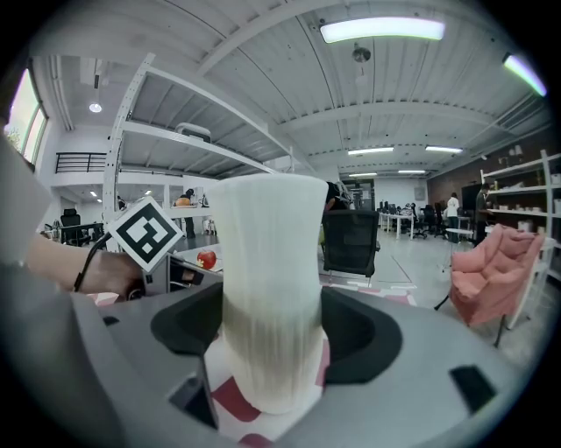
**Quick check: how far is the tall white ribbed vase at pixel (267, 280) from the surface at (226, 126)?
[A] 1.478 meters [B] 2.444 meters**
A

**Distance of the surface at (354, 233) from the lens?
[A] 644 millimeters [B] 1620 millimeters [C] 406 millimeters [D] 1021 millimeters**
D

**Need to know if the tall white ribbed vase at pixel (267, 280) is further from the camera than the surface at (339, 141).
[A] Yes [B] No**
B

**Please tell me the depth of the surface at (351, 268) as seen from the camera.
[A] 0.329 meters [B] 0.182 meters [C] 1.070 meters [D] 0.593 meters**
C

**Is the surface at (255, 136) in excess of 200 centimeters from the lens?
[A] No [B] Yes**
A

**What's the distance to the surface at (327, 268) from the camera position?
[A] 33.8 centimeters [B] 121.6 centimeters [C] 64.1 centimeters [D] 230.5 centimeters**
B

